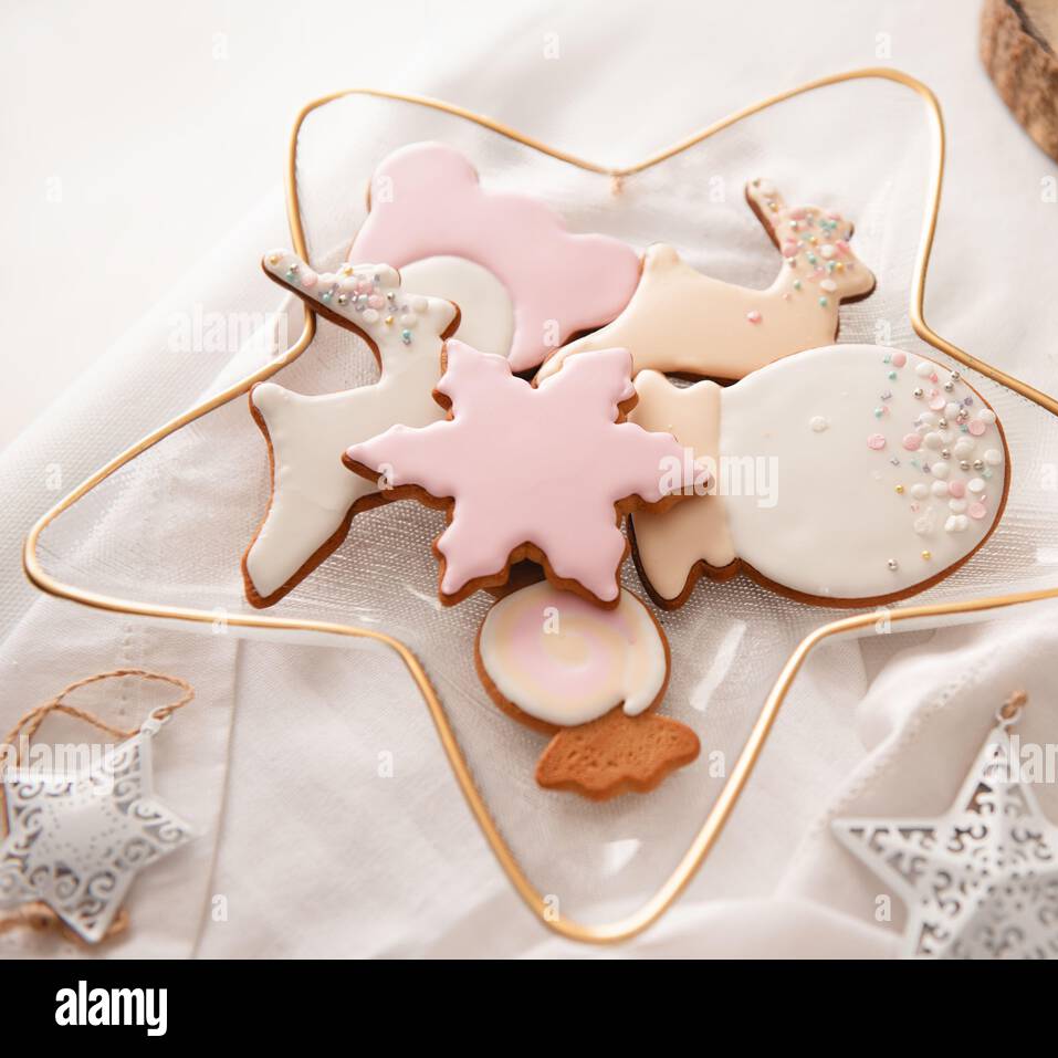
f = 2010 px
Input: how wide the gold star-shaped tray is?
Output: approx. 250mm
Input: Give the true size of the gingerbread cookie at pixel (827, 478) along its longest axis.
Output: approx. 91mm
Input: Can u tell how long the white glazed reindeer cookie at pixel (339, 417) is
Output: approx. 85mm
Input: Is the width of the gingerbread cookie at pixel (827, 478) above 100mm? Write 1 for yes and 0 for no.
Output: 0
